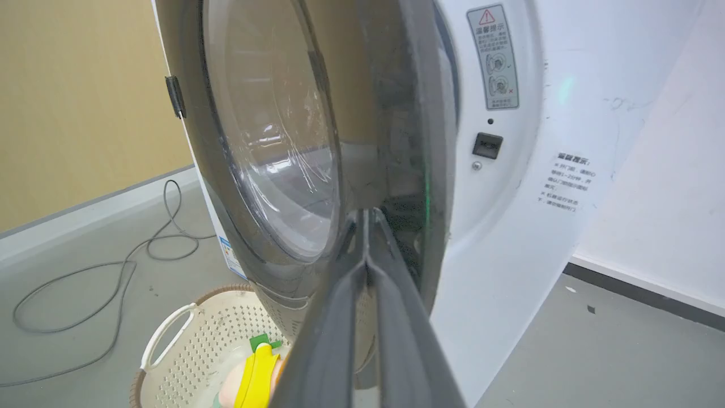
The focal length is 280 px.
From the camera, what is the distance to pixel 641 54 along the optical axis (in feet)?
0.559

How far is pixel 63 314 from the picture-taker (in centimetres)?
61.8

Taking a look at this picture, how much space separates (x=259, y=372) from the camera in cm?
45.8

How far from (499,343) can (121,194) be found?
1.192 meters

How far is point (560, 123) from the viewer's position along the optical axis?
0.698ft

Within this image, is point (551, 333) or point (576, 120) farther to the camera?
point (551, 333)

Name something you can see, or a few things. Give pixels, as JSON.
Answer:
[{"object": "door", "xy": [272, 142]}]

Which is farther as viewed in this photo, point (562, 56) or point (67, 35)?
point (67, 35)

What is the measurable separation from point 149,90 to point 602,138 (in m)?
1.169

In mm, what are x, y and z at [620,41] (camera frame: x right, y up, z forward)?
(173, 107, 173)

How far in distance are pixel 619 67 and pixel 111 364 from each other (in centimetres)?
87.7

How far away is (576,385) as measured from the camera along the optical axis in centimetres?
53.1

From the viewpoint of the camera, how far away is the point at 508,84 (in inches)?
9.22

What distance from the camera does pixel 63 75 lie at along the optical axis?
2.306 ft

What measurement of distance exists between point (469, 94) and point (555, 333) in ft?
2.155

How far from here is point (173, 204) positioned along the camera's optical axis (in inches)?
39.85

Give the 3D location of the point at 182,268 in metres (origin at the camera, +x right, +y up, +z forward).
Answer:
(-0.494, -0.185, 0.758)
